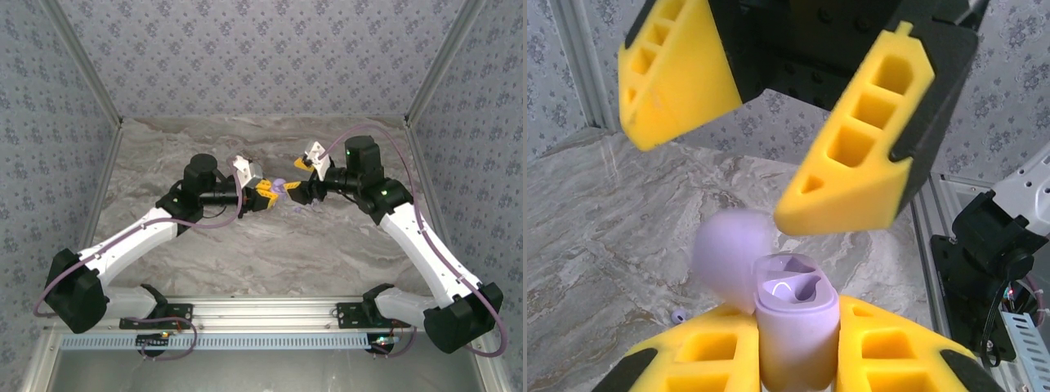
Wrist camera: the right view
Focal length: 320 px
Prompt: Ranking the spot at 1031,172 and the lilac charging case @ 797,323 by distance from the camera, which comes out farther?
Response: Between the spot at 1031,172 and the lilac charging case @ 797,323, the more distant from the lens is the spot at 1031,172.

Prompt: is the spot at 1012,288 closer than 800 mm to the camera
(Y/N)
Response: Y

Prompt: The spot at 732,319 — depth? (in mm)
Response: Seen from the camera, the spot at 732,319 lies at a depth of 74 mm.

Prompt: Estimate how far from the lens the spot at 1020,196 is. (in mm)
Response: The range from the camera to the spot at 1020,196 is 325 mm.

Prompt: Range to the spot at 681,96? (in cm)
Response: Looking through the camera, the spot at 681,96 is about 13.2 cm away.

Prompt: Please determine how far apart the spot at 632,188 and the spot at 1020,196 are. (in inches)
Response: Measured in 3D, the distance from the spot at 632,188 to the spot at 1020,196 is 22.2 in.

